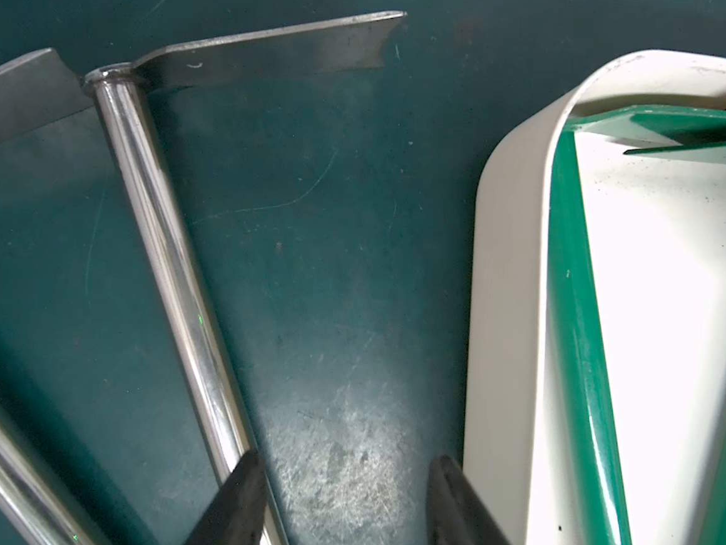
what depth is the tabletop at (x=338, y=450) at
[metres] Round it. 0.23
Ranking point (x=42, y=472) and point (x=460, y=90) by distance from the camera, which comes out farther? point (x=460, y=90)
Is point (x=134, y=517) or point (x=10, y=110) the nearer one? point (x=10, y=110)
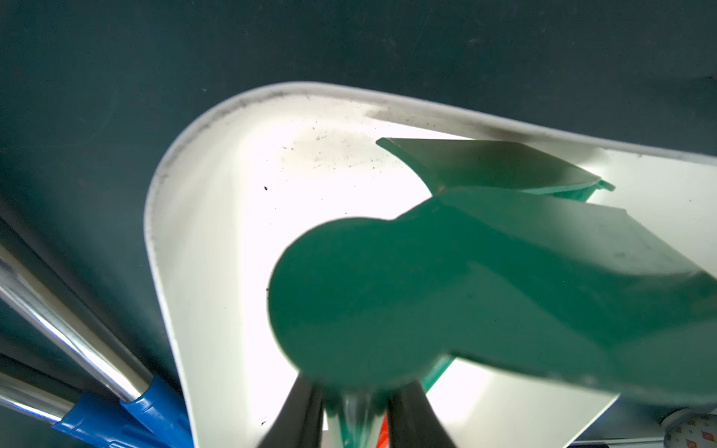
what depth is the box floor at (x=258, y=239) at
[metres] Round it. 0.16
Ranking point (x=599, y=123) and point (x=275, y=426) by distance from the camera, which comes out farther? point (x=599, y=123)
Is point (x=319, y=431) or point (x=592, y=116) the nearer one? point (x=319, y=431)
